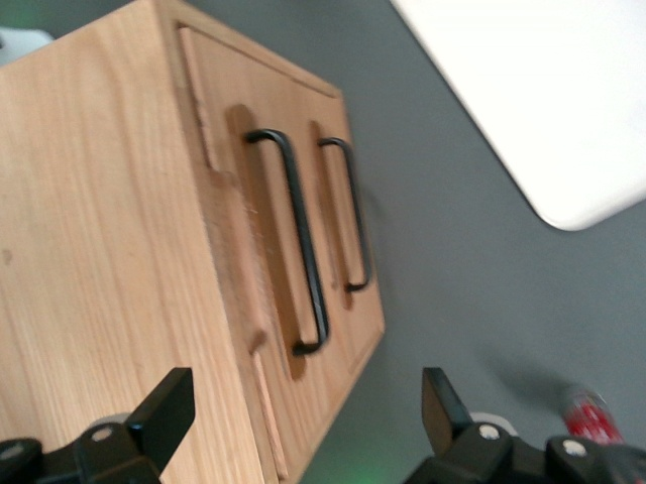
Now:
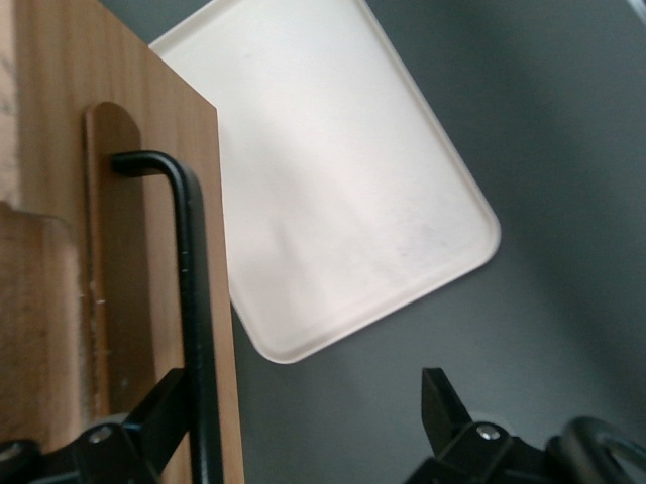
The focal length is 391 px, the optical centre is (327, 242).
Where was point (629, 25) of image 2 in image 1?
out of view
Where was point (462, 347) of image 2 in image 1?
out of view
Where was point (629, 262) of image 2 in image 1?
out of view
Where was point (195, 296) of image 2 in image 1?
moved
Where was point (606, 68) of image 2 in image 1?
out of view
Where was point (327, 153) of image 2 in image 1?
[615, 24]
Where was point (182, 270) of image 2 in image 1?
moved
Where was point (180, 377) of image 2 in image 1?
on the gripper
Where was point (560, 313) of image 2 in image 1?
out of view
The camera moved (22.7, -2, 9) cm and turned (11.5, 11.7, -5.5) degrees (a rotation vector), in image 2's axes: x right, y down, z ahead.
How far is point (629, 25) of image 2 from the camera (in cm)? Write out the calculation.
Match in image 1: out of view, so can't triangulate
Depth by eye ≈ 35.5 cm
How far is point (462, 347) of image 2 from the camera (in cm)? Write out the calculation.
Match in image 1: out of view, so can't triangulate
Depth by eye ≈ 37.7 cm
